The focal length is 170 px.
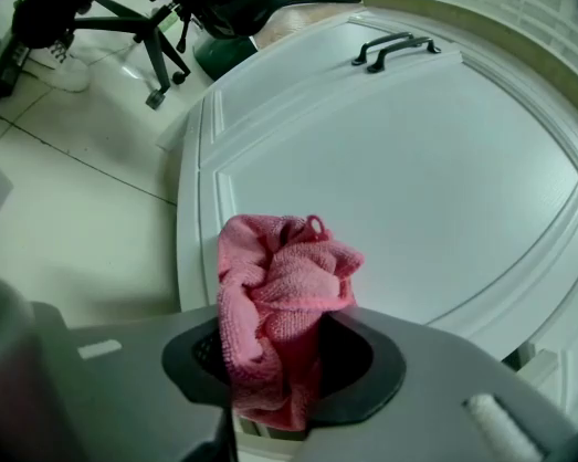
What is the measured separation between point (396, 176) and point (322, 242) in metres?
0.075

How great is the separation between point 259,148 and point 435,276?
0.628ft

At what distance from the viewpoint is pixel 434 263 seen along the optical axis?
83 millimetres

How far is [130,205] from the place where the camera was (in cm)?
27.1

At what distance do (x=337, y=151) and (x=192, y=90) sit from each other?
1.175m

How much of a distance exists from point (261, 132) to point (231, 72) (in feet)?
1.066

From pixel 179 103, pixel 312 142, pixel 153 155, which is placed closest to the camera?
pixel 312 142

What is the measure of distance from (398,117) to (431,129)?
3.1 cm

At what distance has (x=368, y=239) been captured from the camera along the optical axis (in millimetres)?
105

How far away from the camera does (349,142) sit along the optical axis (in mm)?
127

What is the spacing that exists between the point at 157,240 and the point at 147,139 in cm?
31.6

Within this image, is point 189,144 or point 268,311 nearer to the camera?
point 268,311

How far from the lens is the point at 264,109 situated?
0.185m

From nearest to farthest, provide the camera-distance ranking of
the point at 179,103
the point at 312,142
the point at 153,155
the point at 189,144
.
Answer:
the point at 312,142, the point at 189,144, the point at 153,155, the point at 179,103

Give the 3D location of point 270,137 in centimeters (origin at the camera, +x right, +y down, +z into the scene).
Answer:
(-2.0, -10.2, 16.4)

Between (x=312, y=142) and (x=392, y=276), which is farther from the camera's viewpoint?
(x=312, y=142)

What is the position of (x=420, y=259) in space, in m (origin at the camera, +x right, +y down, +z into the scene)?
(0.081, 0.019, 0.088)

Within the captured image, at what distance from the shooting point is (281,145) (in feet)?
0.522

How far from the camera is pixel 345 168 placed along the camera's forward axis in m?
0.124

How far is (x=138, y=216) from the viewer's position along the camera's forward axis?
0.926ft

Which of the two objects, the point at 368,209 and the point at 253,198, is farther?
the point at 253,198

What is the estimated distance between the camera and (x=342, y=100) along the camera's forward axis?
14.0cm

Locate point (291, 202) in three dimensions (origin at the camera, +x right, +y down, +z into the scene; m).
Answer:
(0.002, -0.024, 0.137)
